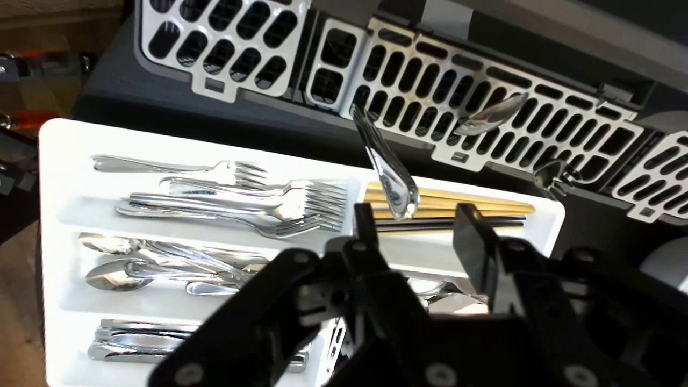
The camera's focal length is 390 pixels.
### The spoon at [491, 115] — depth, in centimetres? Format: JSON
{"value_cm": 25.3}

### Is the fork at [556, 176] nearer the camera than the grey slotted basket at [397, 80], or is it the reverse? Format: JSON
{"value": "grey slotted basket"}

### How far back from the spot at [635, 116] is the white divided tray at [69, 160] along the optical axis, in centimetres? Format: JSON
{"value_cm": 8.4}

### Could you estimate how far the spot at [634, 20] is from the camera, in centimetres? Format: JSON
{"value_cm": 15.6}

